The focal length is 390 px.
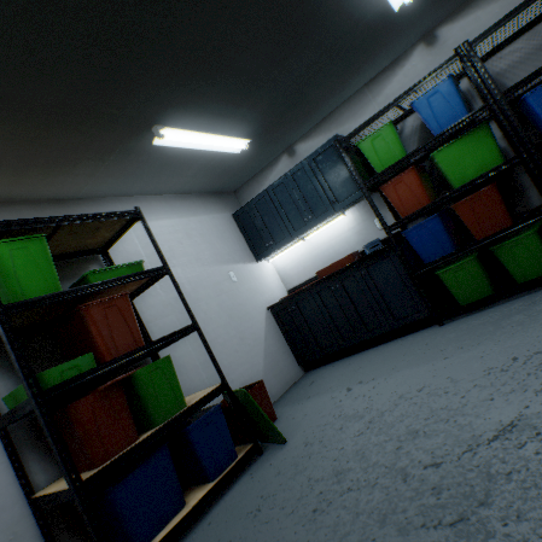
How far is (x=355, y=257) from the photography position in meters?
4.12

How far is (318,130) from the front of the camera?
4485mm

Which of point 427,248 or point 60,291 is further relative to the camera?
point 427,248

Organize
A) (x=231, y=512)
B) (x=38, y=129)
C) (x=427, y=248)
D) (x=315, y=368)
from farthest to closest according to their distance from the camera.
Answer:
1. (x=315, y=368)
2. (x=427, y=248)
3. (x=38, y=129)
4. (x=231, y=512)

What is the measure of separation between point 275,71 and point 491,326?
252 cm

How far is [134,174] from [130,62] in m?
1.31

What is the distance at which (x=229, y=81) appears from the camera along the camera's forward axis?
9.31 ft

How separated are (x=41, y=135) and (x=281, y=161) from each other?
2951mm

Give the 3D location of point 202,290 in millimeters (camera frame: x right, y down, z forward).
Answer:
(-714, 197, 3887)

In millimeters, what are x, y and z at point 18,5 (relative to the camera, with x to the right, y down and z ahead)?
(-1054, -1104, 1552)

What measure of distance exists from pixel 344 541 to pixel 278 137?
12.3ft

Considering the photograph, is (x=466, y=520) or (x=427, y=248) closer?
(x=466, y=520)

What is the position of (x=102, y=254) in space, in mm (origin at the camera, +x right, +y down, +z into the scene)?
(-1412, -140, 3114)

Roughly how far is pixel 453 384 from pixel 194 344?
6.95 feet

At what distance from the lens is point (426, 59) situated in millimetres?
3843

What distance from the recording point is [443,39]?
375cm

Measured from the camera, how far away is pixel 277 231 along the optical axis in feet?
15.2

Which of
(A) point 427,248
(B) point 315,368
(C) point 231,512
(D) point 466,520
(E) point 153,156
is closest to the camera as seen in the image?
(D) point 466,520

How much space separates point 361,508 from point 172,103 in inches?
104

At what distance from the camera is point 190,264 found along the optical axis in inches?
154

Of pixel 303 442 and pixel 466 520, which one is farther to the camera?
pixel 303 442

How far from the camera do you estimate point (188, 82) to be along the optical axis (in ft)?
8.53

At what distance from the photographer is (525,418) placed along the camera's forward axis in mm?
1642
